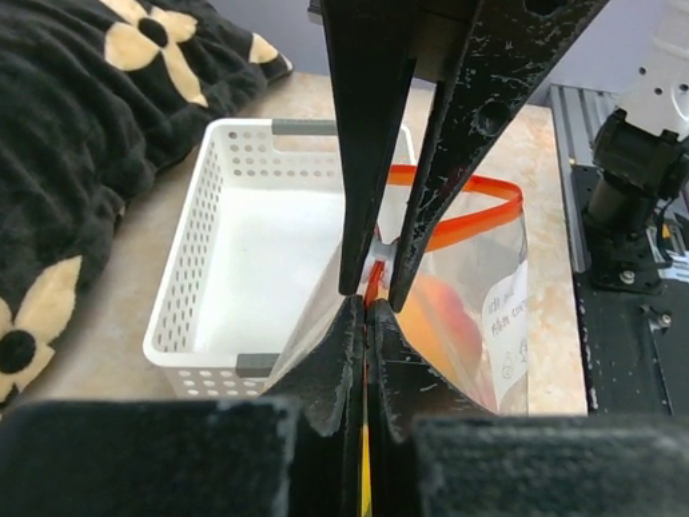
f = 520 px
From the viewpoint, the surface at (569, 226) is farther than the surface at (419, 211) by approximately 42.9 cm.
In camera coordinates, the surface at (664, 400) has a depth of 42.3 cm.
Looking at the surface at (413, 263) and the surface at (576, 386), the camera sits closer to the surface at (413, 263).
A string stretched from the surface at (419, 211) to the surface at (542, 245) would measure 45.2 cm.
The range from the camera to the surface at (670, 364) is 44.5 cm.
